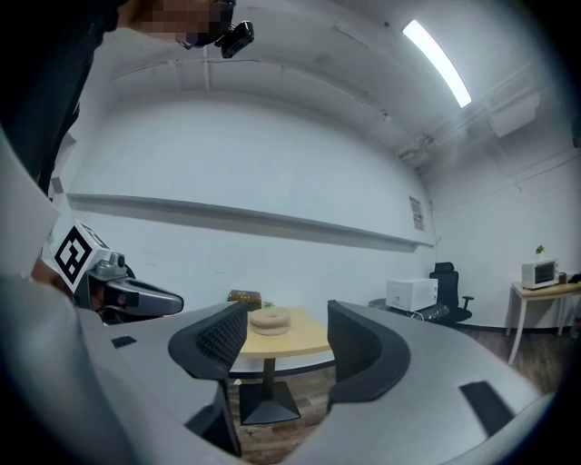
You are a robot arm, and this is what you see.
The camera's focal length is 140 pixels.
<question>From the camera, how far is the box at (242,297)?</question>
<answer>Approximately 0.87 m.</answer>
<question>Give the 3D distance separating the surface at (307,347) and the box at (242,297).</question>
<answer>It's about 0.54 m.</answer>
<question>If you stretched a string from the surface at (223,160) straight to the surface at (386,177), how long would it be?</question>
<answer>I get 2.14 m.</answer>
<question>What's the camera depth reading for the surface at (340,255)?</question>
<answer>Roughly 1.37 m.</answer>
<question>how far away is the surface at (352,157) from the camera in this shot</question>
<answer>I'd estimate 1.55 m.</answer>
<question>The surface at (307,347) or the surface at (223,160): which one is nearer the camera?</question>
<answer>It looks like the surface at (307,347) is nearer.</answer>
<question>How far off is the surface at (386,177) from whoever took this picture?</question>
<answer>I'd say 1.74 m.</answer>
